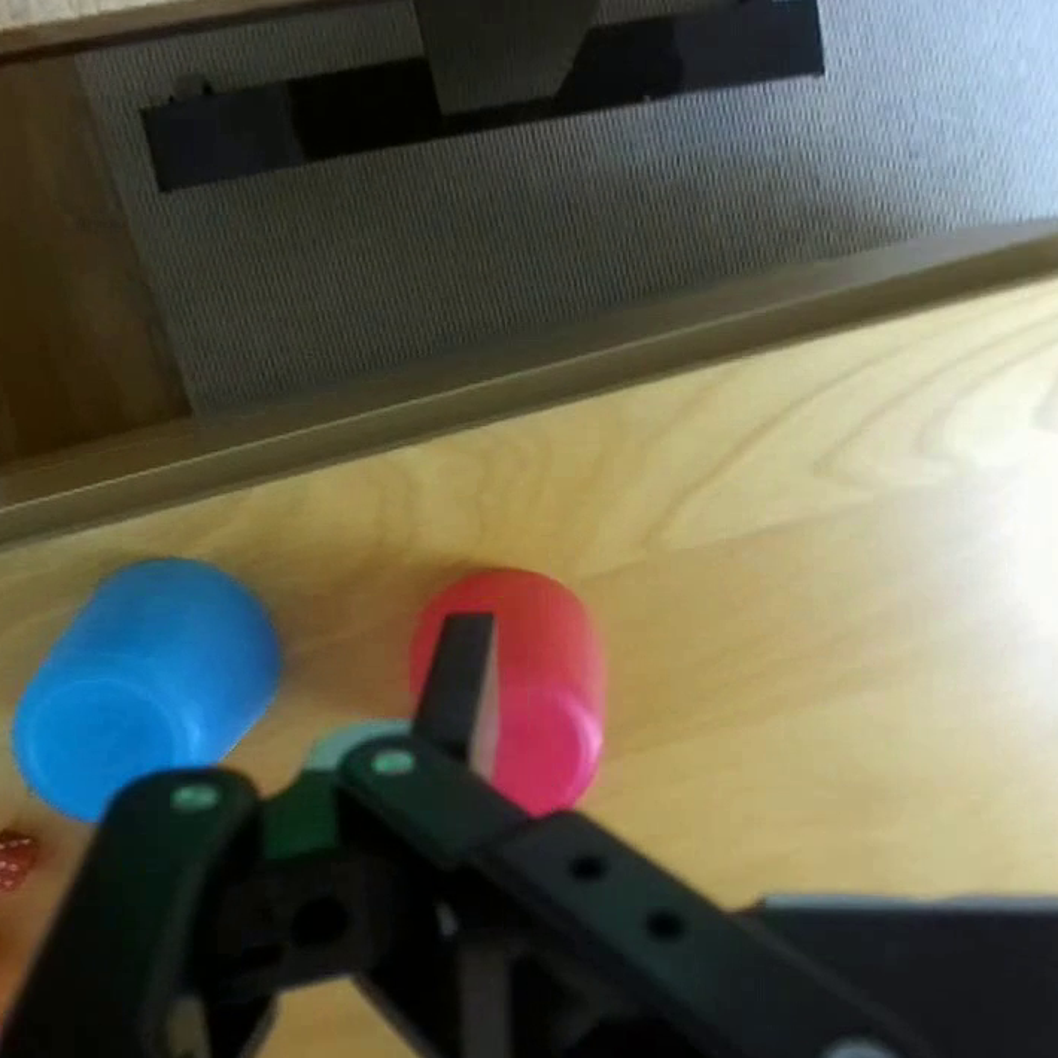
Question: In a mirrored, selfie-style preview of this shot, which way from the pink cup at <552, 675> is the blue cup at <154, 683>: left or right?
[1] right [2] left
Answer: 1

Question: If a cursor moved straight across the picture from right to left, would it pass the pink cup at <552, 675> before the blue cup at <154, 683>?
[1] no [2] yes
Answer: 2

